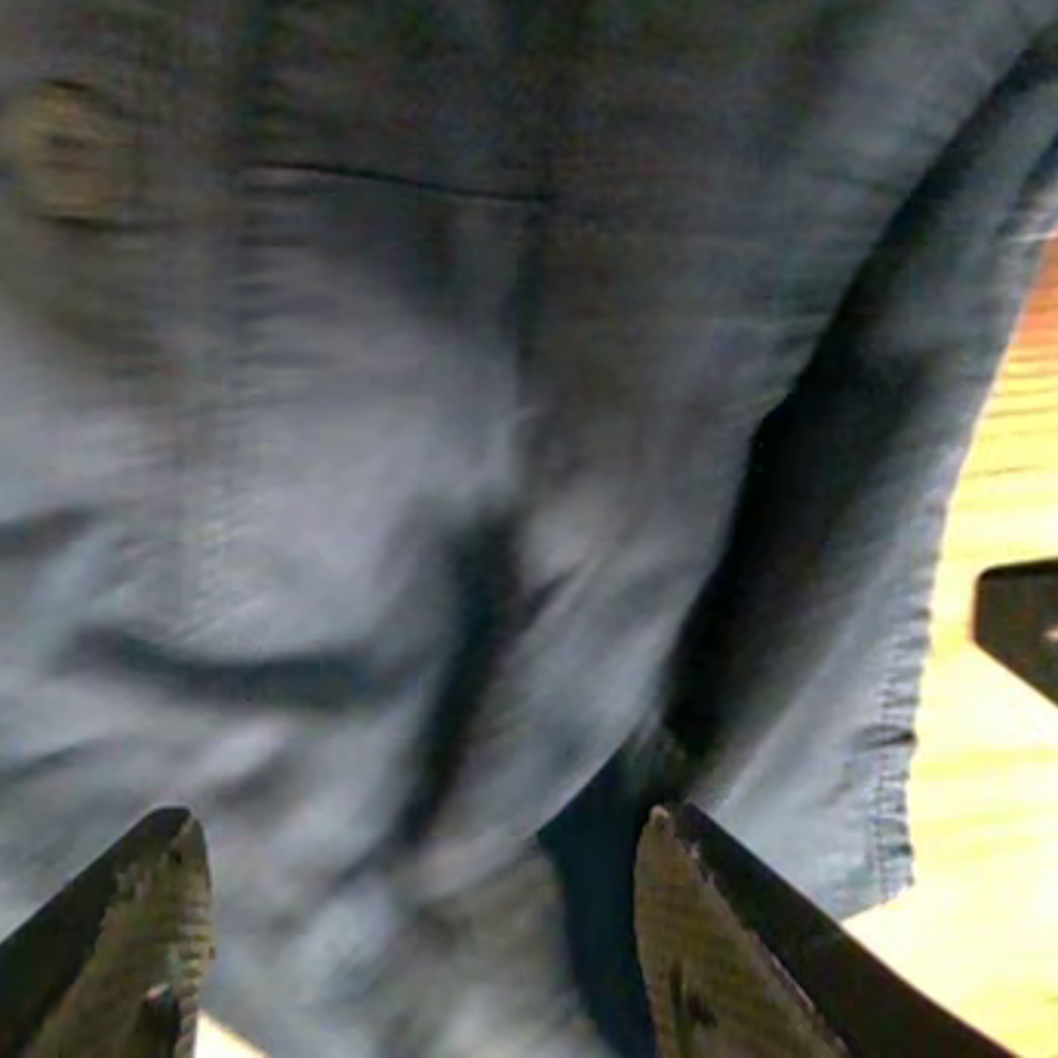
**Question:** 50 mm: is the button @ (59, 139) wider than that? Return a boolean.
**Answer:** false

